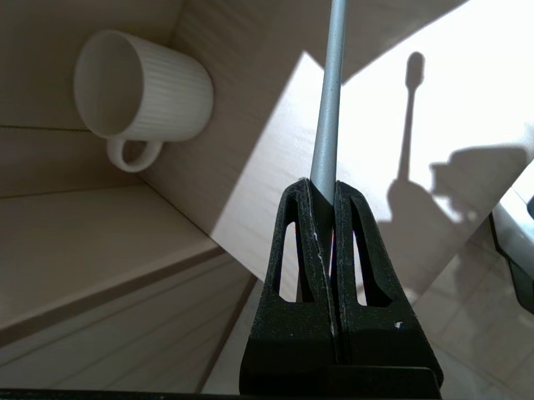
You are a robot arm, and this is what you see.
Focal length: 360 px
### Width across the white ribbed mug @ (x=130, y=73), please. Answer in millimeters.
112 millimeters.

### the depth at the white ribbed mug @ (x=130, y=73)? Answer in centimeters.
33.2 centimeters.

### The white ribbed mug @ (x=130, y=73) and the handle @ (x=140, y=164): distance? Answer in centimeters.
8.8 centimeters.

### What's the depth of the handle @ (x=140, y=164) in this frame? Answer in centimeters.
36.7 centimeters.

